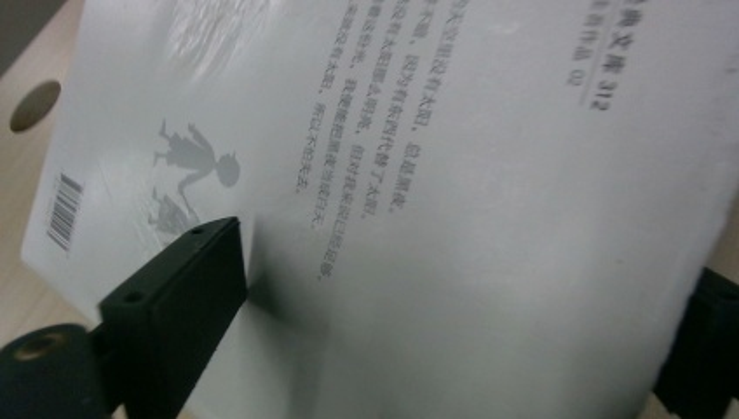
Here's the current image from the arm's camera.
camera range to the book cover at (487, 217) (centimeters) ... 6.5
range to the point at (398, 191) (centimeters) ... 7.2
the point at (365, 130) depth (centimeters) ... 7.6
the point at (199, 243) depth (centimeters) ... 7.3
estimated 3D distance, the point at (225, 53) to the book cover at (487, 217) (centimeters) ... 7.8
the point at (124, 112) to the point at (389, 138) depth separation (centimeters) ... 4.1
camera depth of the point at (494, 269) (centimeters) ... 6.3
